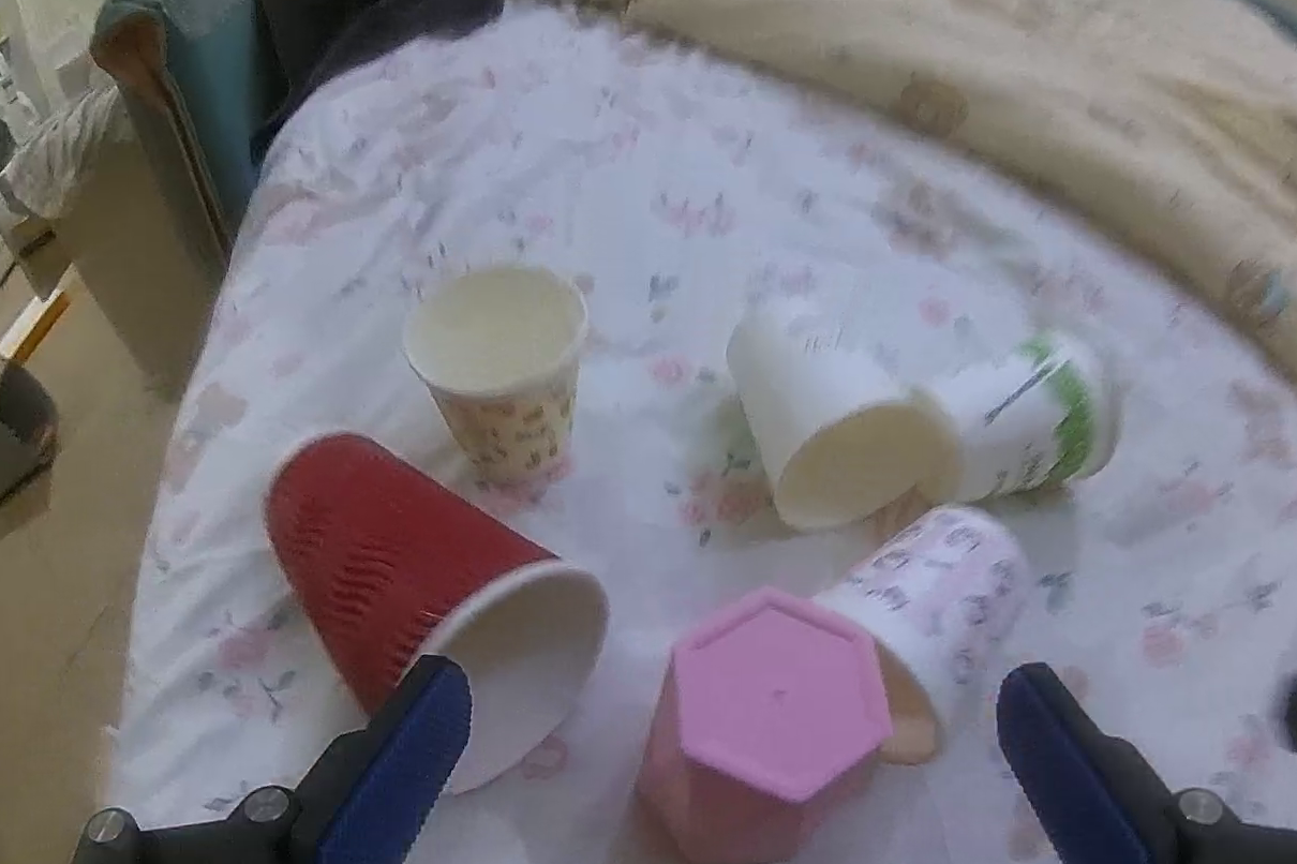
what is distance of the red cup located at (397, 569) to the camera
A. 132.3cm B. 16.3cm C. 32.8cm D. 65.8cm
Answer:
B.
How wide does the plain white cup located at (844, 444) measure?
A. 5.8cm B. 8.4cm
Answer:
A.
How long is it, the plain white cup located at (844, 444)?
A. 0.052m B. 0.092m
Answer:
B.
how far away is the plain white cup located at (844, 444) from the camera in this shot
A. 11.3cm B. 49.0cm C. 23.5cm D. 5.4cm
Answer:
C.
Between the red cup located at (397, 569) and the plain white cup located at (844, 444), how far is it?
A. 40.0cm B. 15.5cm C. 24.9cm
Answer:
B.
